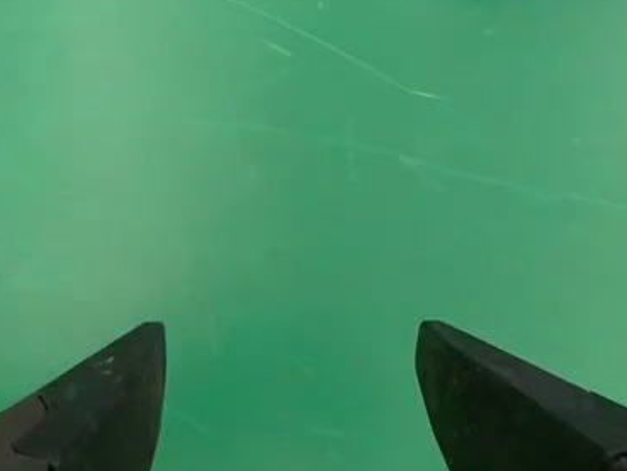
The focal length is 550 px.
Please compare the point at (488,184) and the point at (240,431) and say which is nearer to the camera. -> The point at (240,431).
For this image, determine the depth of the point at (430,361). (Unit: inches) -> 4.1 inches.
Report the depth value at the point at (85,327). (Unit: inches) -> 6.4 inches.
